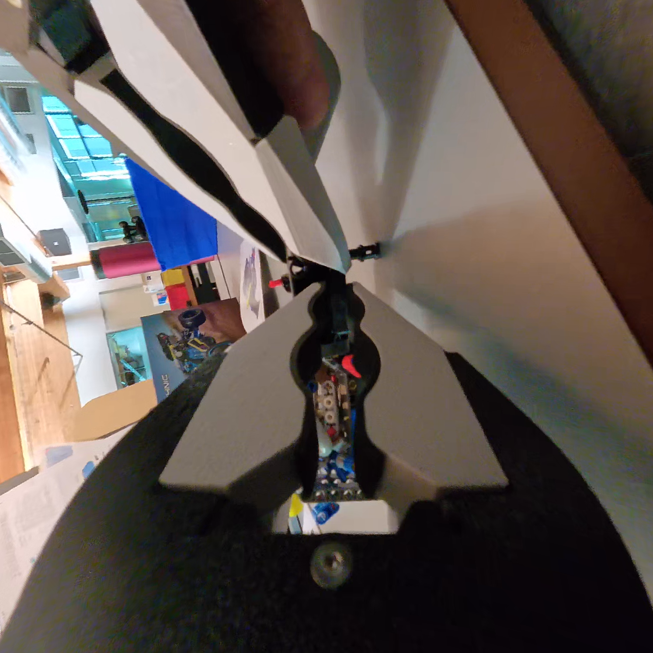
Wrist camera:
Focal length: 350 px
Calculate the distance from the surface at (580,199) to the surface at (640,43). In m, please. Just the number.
0.072

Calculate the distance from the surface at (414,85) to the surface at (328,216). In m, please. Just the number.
0.048

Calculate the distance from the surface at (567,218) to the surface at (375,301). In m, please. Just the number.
0.058

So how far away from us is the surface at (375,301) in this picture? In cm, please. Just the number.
11.8

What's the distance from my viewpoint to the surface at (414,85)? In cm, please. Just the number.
10.8

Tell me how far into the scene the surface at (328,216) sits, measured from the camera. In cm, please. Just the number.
11.8

